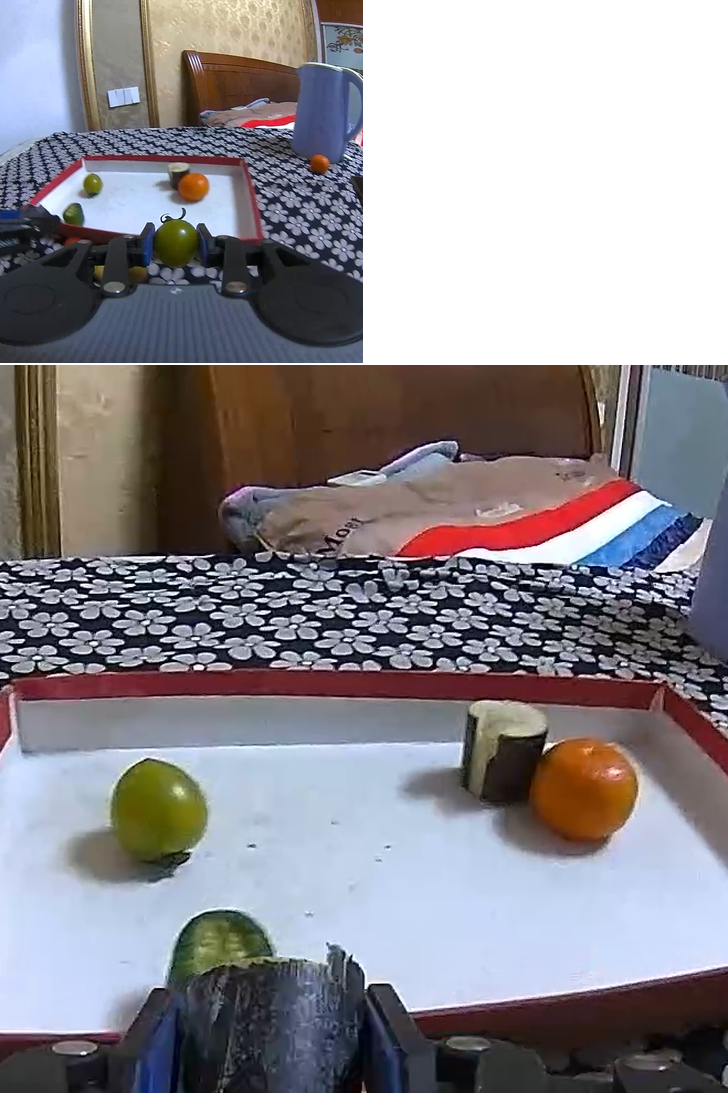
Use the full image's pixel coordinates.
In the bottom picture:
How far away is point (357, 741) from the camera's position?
1.233 ft

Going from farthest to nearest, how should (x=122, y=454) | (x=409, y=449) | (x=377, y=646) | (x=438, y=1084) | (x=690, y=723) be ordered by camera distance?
(x=409, y=449), (x=122, y=454), (x=377, y=646), (x=690, y=723), (x=438, y=1084)

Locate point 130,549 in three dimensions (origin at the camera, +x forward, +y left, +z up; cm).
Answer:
(126.8, 36.6, 29.3)

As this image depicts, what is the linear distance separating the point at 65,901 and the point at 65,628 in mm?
280

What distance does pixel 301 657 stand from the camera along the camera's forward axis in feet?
1.59

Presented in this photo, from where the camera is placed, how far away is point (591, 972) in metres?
0.26

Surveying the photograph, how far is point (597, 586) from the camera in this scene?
70.6 centimetres

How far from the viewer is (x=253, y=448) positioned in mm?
1259

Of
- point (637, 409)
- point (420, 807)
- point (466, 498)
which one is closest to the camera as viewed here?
point (420, 807)

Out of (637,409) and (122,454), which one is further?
(637,409)

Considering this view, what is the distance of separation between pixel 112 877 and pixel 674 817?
0.24 metres

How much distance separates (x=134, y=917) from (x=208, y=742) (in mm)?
112

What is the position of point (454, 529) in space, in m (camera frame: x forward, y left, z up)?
(1.194, -0.136, 0.293)

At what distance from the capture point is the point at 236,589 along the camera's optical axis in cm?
58.1

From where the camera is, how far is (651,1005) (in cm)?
22.2

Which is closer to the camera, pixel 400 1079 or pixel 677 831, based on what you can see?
pixel 400 1079

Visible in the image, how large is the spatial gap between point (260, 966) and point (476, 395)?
195.8cm

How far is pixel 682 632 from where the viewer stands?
0.62 meters

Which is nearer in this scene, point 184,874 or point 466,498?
point 184,874

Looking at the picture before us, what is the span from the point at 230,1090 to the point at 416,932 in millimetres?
155

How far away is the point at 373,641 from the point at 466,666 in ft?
0.20

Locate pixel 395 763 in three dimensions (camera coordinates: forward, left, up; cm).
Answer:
(36.7, -1.4, -1.5)

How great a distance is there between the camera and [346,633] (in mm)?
520
